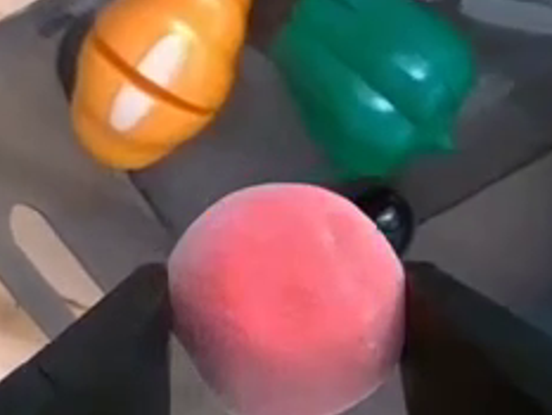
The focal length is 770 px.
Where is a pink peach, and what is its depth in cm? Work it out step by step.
Pixel: (283, 302)
Edges: (224, 197), (354, 406)
Apparent span = √((354 - 224)² + (406 - 197)²) = 246 px
Real span ≈ 3.2 cm
Depth = focal length · real span / apparent span = 770 · 3.2 / 246 = 10.0 cm
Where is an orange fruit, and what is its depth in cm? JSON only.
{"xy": [162, 58], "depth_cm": 21.0}
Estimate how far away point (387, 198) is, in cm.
24.2
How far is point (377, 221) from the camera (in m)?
0.238
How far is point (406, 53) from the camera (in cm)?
19.9
